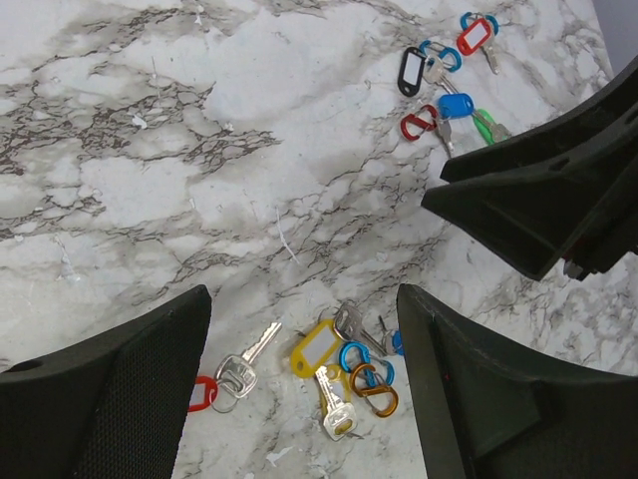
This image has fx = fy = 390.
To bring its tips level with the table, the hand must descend 111 mm.
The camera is 246 mm above the table.
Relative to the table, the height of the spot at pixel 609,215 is 154 mm.
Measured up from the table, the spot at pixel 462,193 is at 94 mm.
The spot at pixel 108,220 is 0 mm above the table.
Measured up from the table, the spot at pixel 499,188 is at 114 mm.
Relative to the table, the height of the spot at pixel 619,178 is 166 mm.
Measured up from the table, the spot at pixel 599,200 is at 155 mm.
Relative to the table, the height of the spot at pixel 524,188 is 126 mm.
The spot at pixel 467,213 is 90 mm above the table.
